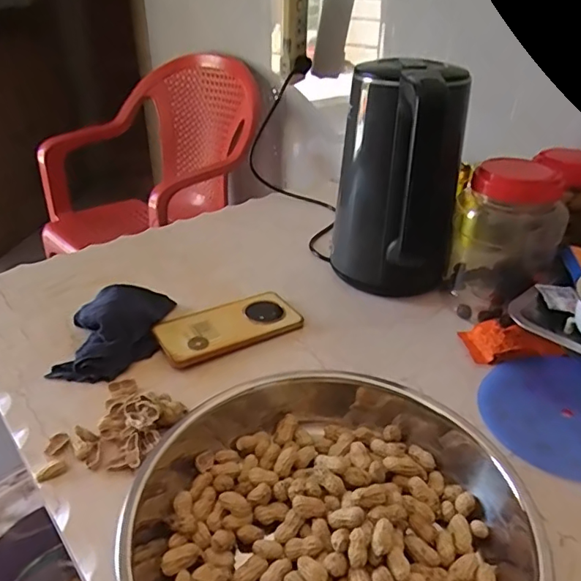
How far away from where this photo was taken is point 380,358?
1.877 feet

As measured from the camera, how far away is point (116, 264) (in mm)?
753

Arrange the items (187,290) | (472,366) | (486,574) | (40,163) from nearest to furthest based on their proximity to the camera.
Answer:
(486,574) → (472,366) → (187,290) → (40,163)

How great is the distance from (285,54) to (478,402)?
2.477 ft

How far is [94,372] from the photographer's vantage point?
53.1cm

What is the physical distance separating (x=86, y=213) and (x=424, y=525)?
1184mm

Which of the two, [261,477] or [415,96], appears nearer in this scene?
[261,477]

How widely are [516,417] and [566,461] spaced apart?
57mm

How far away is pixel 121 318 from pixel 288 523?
0.296 meters

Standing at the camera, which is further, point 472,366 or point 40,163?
point 40,163

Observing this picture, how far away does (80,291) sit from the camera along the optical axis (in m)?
0.690

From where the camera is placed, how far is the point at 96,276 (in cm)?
72.6

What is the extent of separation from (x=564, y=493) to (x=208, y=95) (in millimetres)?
1175

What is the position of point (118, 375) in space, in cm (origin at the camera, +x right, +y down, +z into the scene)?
(-17.8, 8.8, 53.3)

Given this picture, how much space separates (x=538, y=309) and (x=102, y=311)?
47.6cm

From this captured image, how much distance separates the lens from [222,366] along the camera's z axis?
1.817 ft

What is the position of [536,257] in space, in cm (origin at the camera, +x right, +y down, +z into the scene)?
(28.5, -3.9, 59.4)

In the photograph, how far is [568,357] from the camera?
54.6cm

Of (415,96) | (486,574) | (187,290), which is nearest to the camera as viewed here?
(486,574)

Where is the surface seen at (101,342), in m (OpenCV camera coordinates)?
(-0.202, 0.055, 0.548)

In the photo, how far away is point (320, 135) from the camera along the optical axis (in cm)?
131.5

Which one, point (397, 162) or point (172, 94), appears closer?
point (397, 162)

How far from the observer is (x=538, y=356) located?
1.791 ft
